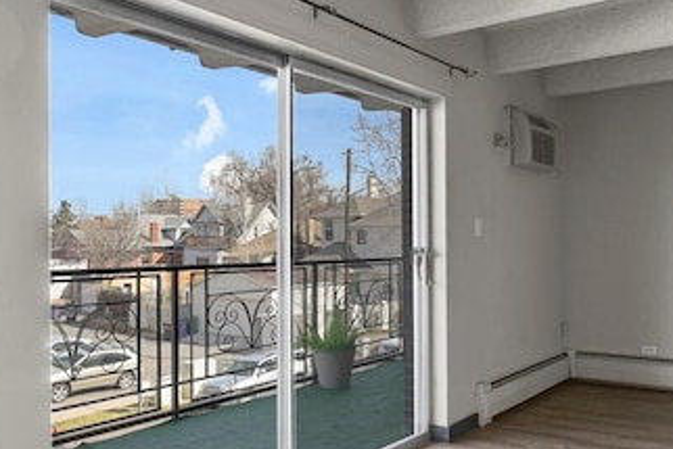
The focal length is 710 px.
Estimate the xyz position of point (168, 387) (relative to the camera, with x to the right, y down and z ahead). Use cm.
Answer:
(-95, 93, 408)

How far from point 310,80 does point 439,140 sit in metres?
1.12

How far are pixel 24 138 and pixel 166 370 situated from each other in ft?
7.21

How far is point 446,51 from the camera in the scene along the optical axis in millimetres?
4278

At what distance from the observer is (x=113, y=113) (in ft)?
11.1

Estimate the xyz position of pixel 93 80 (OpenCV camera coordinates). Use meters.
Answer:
(-1.10, -0.65, 3.30)

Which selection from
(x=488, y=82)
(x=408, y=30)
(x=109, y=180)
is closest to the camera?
(x=109, y=180)

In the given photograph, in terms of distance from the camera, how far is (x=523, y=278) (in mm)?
5223

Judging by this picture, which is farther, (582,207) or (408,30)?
(582,207)

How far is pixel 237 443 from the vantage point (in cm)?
372

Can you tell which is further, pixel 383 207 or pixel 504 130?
pixel 504 130

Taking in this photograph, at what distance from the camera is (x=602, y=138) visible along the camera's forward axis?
19.0ft

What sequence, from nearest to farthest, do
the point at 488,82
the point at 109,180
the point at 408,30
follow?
the point at 109,180 → the point at 408,30 → the point at 488,82

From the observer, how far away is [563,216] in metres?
5.94

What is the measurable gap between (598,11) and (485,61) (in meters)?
0.79

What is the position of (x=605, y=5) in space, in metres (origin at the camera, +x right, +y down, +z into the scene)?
(1.57, -1.28, 4.13)

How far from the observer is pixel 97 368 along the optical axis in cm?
373

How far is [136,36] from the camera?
3051mm

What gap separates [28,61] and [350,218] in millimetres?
1931

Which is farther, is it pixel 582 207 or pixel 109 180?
pixel 582 207

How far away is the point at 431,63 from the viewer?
4.14 m

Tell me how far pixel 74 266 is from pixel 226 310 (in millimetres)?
781

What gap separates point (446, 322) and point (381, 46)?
1.66 m
